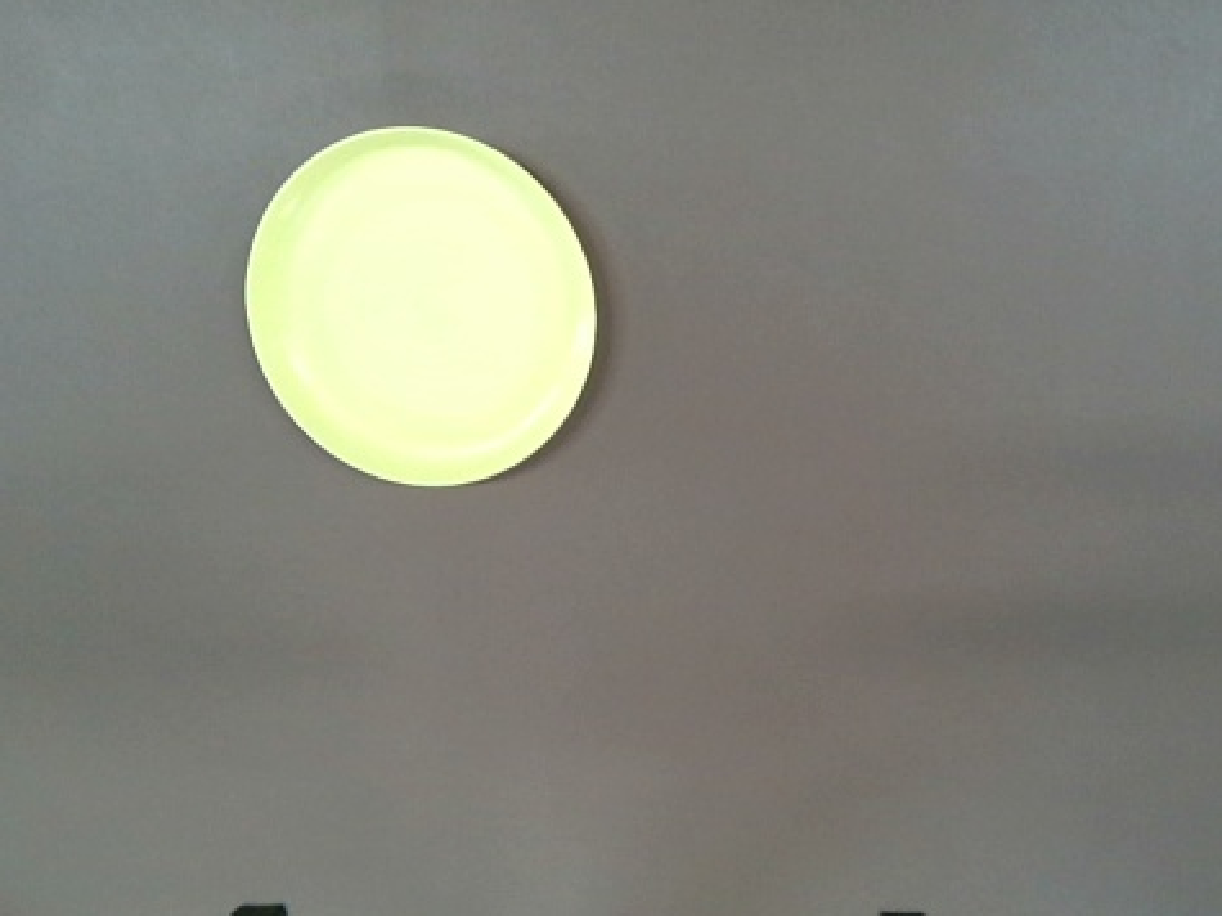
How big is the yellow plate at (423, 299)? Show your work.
Physical size ~ 18.5 cm
Opposite edges: (421, 129), (421, 485)
Size in the image = 485 - 129 = 356 px
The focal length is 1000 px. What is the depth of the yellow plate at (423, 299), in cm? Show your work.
Distance = focal length * physical size / size in the image = 1000 * 18.5 / 356 = 52.0 cm
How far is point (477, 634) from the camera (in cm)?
60.5
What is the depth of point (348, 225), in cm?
52.4
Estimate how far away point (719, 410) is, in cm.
55.5
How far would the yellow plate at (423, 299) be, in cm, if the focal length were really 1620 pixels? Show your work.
Distance = focal length * physical size / size in the image = 1620 * 18.5 / 356 = 84.2 cm
